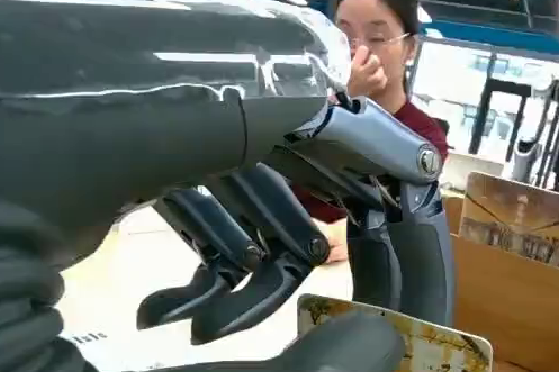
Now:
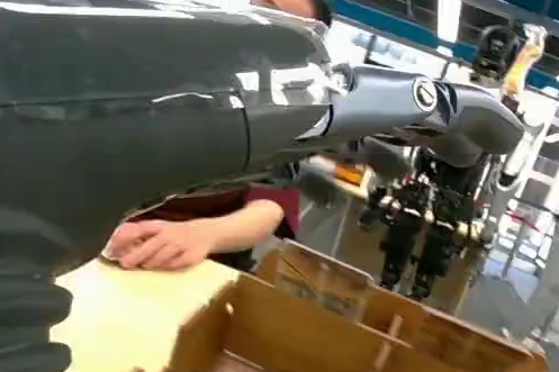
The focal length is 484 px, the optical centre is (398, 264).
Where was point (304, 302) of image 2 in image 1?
[496, 250]
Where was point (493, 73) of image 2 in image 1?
out of view
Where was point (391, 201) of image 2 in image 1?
hidden
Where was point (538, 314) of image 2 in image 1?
out of view
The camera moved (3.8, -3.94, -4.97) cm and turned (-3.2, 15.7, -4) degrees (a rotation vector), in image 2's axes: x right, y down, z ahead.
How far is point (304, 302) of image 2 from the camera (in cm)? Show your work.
In image 1: (496, 250)
Lens distortion: small
Without the rotation = (496, 250) rotated by (3.2, -15.7, 4) degrees = (364, 225)
Disparity in y = 225 − 302 = -77 px
Pixels from centre = 225 − 264 = -39 px
Depth = (focal length × move down − pixels from centre × move ahead) ÷ disparity = (484 × (-3.94) − (-39) × (-4.97)) ÷ (-77) = (-1906.96 − 193.83) ÷ (-77) = -2100.79 ÷ (-77) = 27.3 cm
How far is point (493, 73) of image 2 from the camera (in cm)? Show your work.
In image 1: out of view, so can't triangulate
Estimated depth ≈ 192.4 cm
